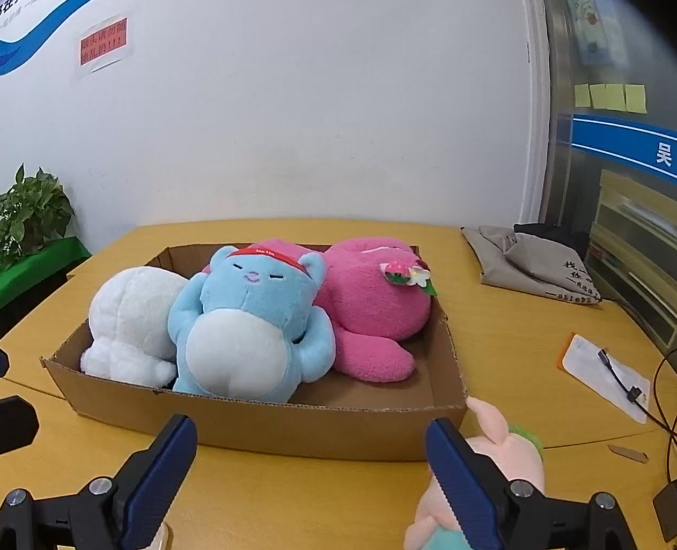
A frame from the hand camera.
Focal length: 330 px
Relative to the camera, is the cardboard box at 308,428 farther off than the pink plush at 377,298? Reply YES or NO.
NO

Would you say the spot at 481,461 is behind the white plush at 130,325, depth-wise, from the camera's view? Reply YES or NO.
NO

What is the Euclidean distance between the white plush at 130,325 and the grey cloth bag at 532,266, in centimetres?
about 71.1 centimetres

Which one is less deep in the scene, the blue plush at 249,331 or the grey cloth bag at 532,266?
the blue plush

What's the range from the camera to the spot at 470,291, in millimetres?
about 593 millimetres

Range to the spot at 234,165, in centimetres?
about 93.6 centimetres

